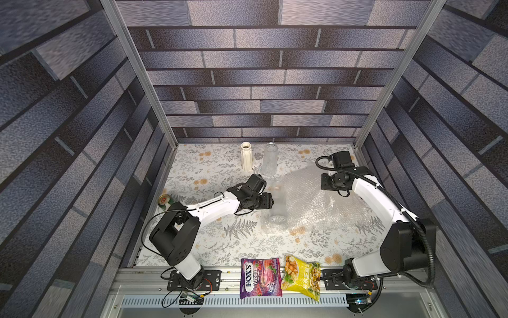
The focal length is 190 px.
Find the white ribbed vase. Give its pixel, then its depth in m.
(246, 146), 0.987 m
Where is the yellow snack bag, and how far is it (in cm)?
(304, 276), 72.5 cm
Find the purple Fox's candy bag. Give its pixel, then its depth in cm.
(258, 276), 74.0 cm
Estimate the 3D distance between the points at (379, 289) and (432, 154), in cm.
55.1
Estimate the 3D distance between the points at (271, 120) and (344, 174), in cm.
63.1
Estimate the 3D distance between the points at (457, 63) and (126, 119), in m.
1.25
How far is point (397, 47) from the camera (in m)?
0.84
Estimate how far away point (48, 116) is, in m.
0.50
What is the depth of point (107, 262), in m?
0.72
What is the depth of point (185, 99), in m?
1.03
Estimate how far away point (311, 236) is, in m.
0.87
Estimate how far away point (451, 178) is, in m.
0.66
